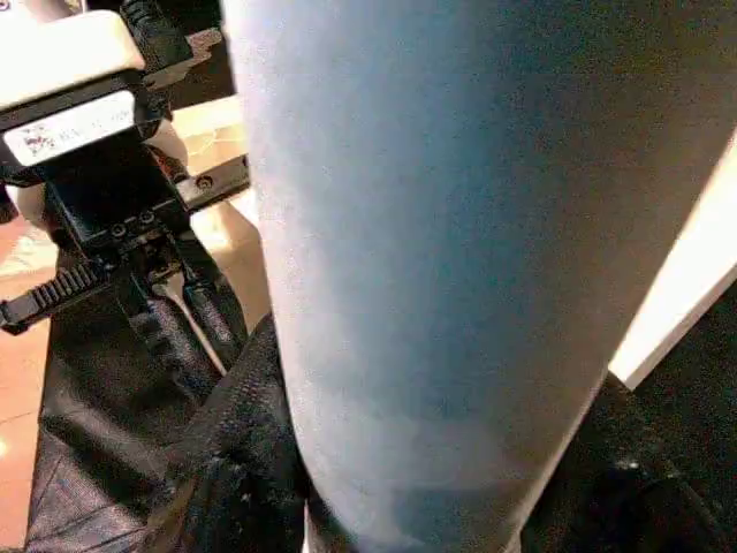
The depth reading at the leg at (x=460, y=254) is 4.4 cm.
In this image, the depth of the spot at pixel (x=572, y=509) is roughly 7.7 cm.
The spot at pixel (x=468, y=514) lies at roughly 7.5 cm from the camera.
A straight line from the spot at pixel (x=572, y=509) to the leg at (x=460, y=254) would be 5.9 cm long.
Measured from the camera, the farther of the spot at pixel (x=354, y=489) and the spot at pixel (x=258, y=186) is the spot at pixel (x=354, y=489).
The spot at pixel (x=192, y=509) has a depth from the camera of 6.3 cm.
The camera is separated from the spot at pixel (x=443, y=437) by 6.1 cm.
